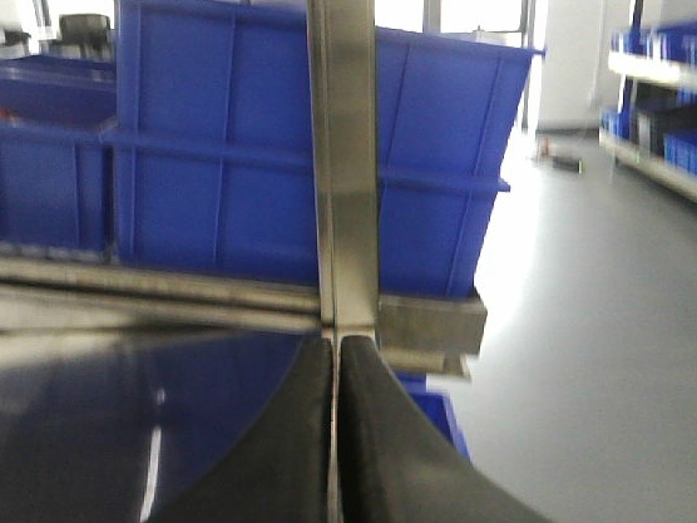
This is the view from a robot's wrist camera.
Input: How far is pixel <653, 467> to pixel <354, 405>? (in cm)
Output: Approximately 182 centimetres.
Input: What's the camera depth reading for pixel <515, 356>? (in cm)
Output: Estimated at 215 centimetres.
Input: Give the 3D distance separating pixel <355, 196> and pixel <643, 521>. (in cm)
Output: ~129 centimetres
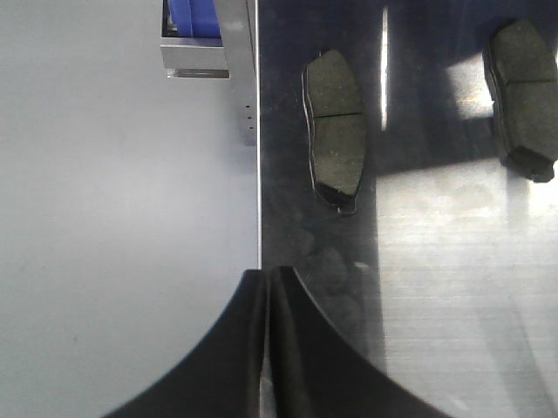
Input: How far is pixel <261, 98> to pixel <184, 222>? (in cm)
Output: Approximately 80 centimetres.
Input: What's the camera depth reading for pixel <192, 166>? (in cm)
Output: Estimated at 108 centimetres.
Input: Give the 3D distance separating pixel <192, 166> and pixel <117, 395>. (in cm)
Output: ~55 centimetres
